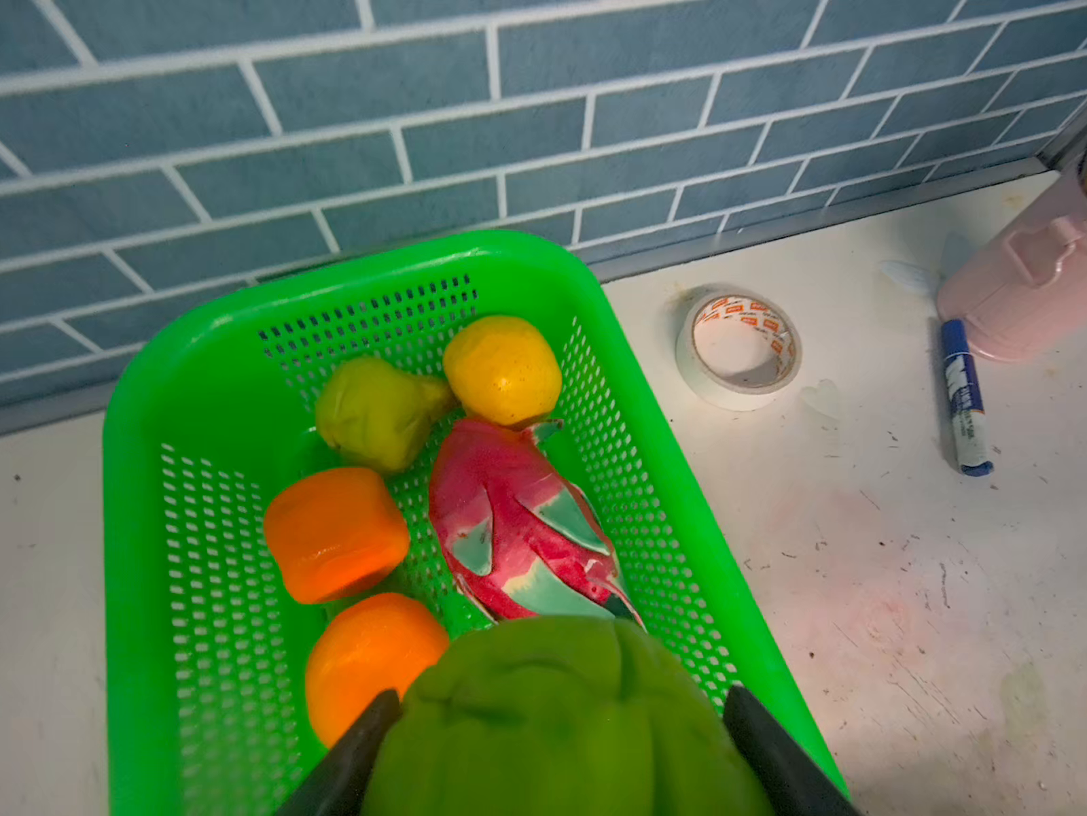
To grasp the yellow fruit near (502, 366), what opening width is needed in centimetres? Round it. Reply in plain English.
Answer: A gripper closing on the yellow fruit near (502, 366) needs an opening of about 6 cm.
How far into the scene is the pink dragon fruit near (529, 553), counting from the camera in centimetres? Round it. Reply in plain English.
Answer: Relative to the camera, the pink dragon fruit near (529, 553) sits at a depth of 23 cm.
Please identify which of the green basket and the pink cup is nearest the camera. Reply in plain English.
Answer: Looking at the green basket and the pink cup, the camera sits closer to the green basket.
How far does the green fruit near (380, 406) lie from the point of view of this shot in centimetres? Round it. Reply in plain English.
Answer: Seen from the camera, the green fruit near (380, 406) lies at a depth of 27 cm.
distance camera the yellow fruit near (502, 366)
Report lengths in centimetres. Round it. Reply in plain English.
Answer: Measured from the camera, the yellow fruit near (502, 366) is 27 cm away.
